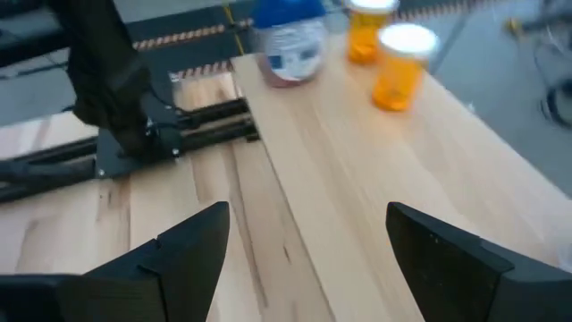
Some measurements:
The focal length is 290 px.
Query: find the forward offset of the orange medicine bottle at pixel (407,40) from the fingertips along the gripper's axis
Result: 15.7 centimeters
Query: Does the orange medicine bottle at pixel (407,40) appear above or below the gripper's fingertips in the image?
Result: Above
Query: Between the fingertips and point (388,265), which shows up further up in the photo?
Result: The fingertips
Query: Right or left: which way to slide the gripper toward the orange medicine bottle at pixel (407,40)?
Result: Right
